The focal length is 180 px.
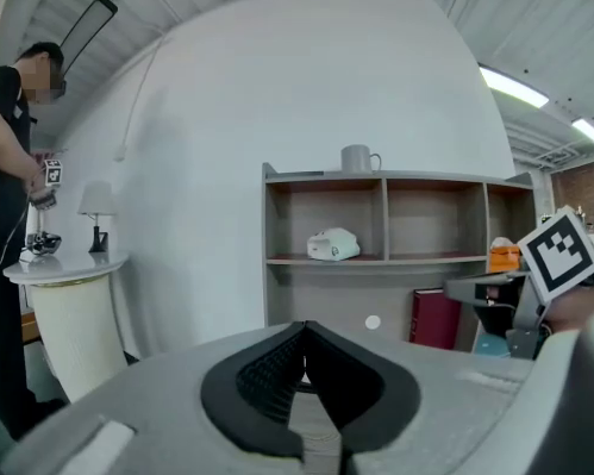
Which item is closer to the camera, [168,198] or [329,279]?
[329,279]

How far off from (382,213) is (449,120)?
1.690ft

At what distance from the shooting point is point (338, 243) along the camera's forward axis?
0.430 metres

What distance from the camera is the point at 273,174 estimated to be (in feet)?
1.548

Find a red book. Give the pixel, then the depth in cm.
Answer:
(436,319), 45.1 cm

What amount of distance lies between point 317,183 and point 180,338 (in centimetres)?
88.9

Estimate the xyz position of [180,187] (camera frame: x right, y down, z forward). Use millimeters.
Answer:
(-492, -208, 677)

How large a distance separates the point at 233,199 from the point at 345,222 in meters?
0.398

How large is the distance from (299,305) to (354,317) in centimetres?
18.7

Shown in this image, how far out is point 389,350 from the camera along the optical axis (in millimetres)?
68

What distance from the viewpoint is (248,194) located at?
2.013 ft

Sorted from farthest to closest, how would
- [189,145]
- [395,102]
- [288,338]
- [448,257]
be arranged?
[189,145] → [395,102] → [448,257] → [288,338]

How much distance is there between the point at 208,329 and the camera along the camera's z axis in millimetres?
662

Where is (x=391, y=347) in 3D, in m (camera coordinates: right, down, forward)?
(0.044, 0.053, 0.071)

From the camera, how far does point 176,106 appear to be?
2.272 feet

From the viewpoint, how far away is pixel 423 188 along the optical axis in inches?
18.44

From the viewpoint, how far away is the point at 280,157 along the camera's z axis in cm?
58.9

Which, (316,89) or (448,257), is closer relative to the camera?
(448,257)
